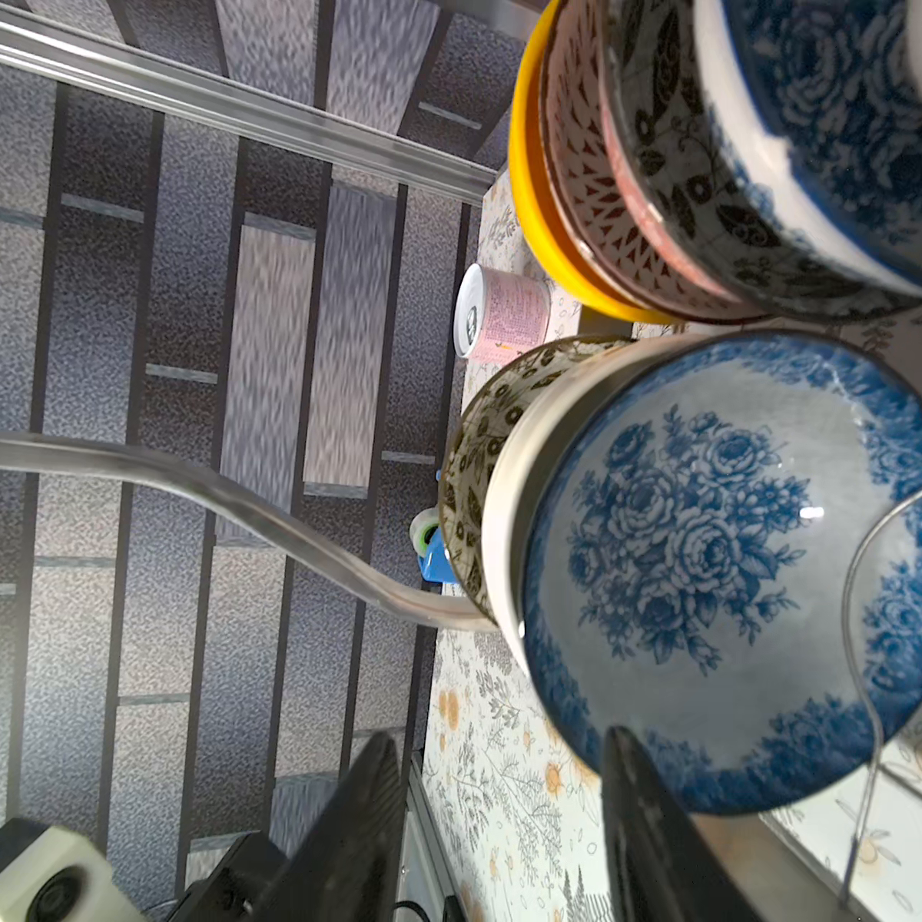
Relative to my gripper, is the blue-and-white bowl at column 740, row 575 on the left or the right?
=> right
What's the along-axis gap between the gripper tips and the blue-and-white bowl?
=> Approximately 80 mm.
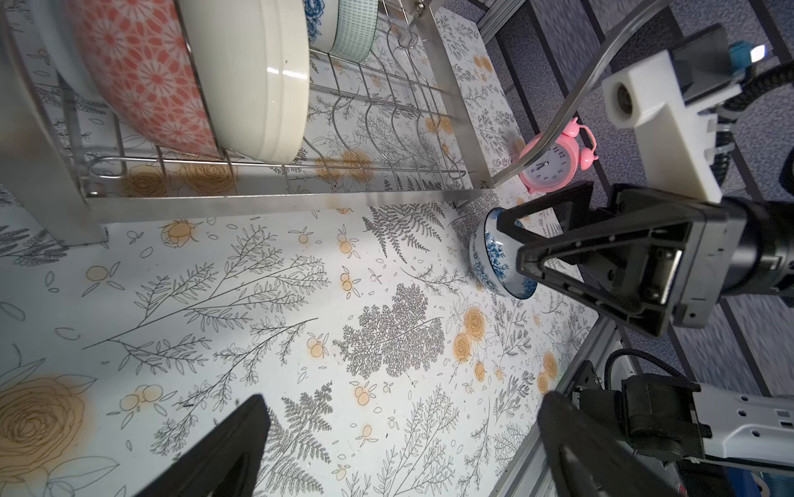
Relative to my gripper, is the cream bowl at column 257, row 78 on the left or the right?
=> left
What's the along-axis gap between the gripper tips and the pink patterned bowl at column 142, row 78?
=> Approximately 80 mm.
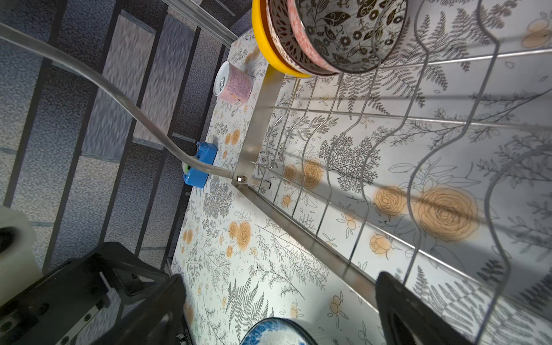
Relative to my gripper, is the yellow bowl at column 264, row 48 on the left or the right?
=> left
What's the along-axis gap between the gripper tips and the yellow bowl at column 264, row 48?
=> Approximately 181 mm.
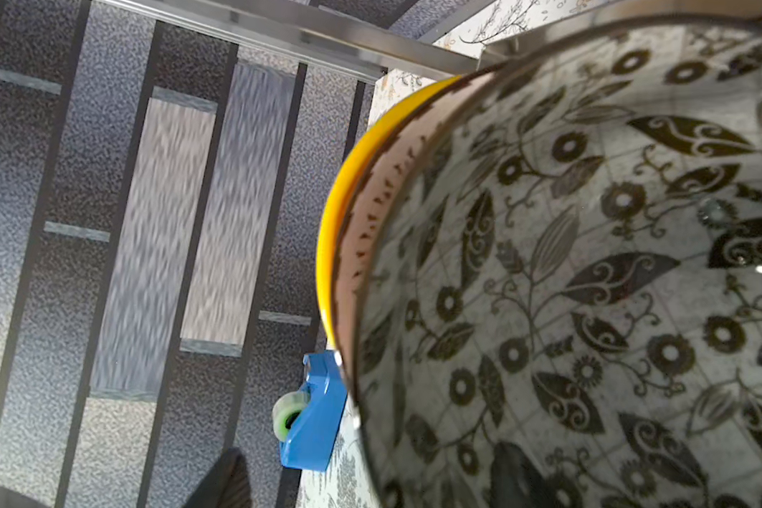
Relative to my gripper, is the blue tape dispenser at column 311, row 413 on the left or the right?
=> left
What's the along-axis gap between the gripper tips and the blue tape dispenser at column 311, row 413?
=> Approximately 297 mm.
